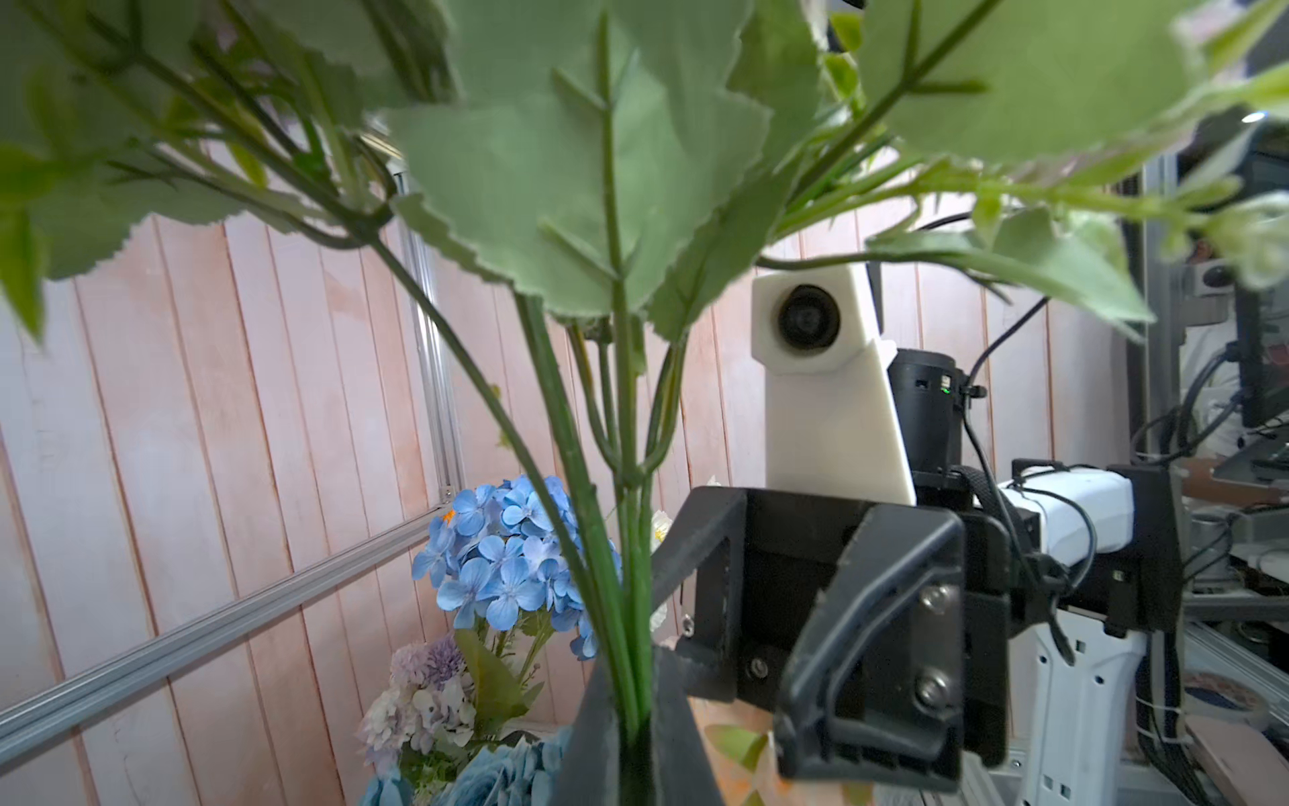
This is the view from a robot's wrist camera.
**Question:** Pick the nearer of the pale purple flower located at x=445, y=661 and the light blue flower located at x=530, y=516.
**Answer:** light blue flower

